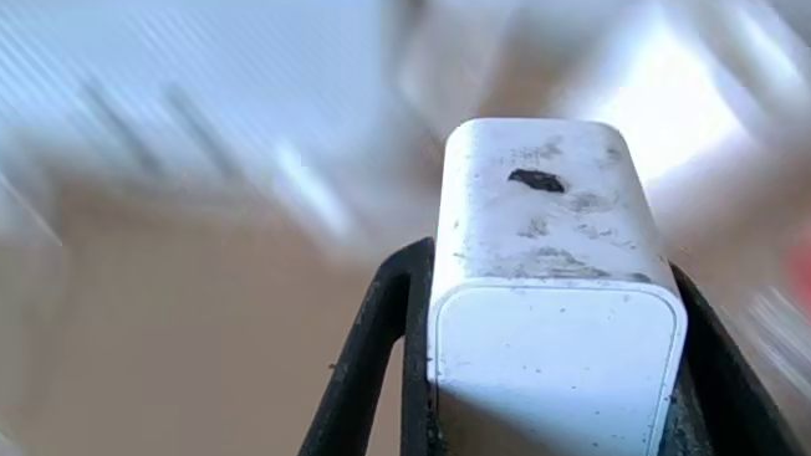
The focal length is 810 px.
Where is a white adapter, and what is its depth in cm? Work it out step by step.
Location: (556, 316)
Edges: (429, 355), (678, 361)
Size in the image = √((678 − 429)² + (361 − 355)²) = 249 px
True size ≈ 3.0 cm
Distance from the camera = focal length × true size / size in the image = 810 × 3.0 / 249 = 9.8 cm
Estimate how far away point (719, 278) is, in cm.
42.8
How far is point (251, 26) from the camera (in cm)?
33.8
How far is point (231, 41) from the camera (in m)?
0.33
